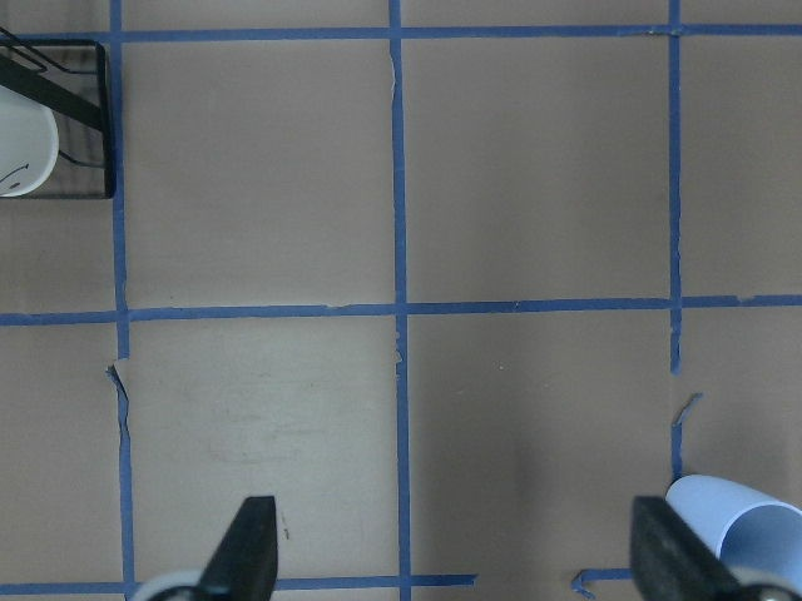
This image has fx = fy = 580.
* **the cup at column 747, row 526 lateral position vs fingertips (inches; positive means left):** -10.5
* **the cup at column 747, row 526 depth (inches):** 18.7
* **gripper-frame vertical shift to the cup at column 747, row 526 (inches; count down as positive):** 6.4
